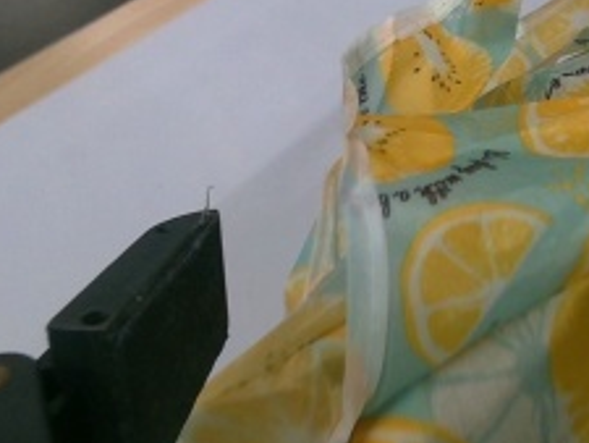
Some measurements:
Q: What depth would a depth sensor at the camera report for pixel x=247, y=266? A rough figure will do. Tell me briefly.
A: Somewhere near 258 millimetres.
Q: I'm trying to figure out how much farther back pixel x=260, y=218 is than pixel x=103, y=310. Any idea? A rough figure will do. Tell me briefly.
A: I'd say 201 millimetres.
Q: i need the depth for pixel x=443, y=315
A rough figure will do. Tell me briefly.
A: Roughly 99 millimetres.
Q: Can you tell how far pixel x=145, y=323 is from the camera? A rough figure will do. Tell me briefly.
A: Maybe 76 millimetres.
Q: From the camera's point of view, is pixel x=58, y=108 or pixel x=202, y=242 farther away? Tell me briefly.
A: The farther one is pixel x=58, y=108.
